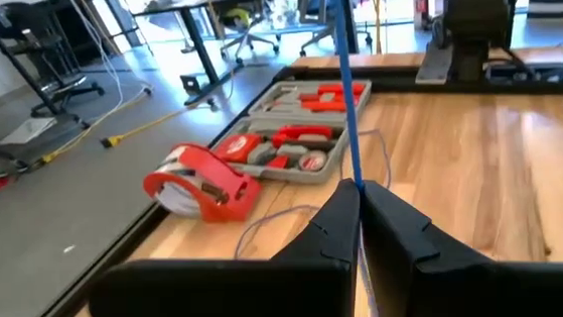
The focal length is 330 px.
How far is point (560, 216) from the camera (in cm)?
32.1
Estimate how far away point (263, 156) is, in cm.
48.0
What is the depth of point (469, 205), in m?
0.355
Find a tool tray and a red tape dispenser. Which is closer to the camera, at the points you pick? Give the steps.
Tool tray: pixel (266, 119), depth ≈ 55.7 cm
Red tape dispenser: pixel (196, 186), depth ≈ 38.2 cm
Compare the depths: 38.2 < 55.7
Closer: red tape dispenser
